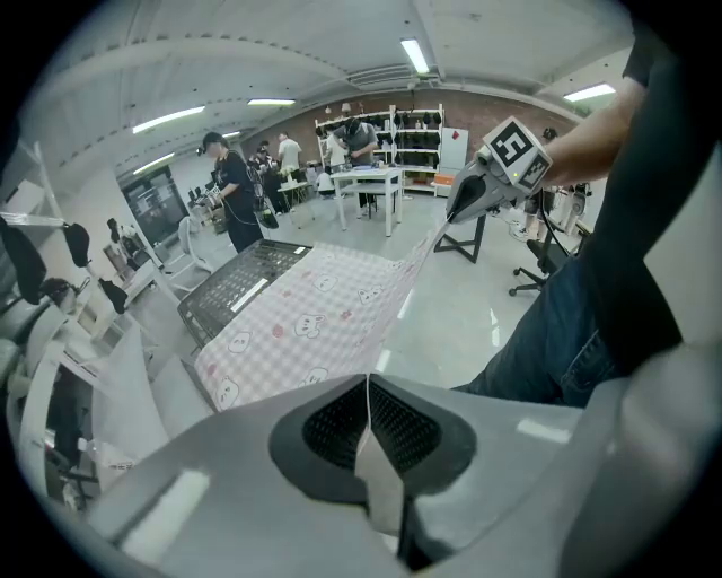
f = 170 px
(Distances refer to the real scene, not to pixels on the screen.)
From the point at 442,280 to the point at 421,323 it is 0.53 m.
The distance from the camera to the point at 306,221 is 2.70 m.
The camera depth at the point at 432,217 is 2.50 m.
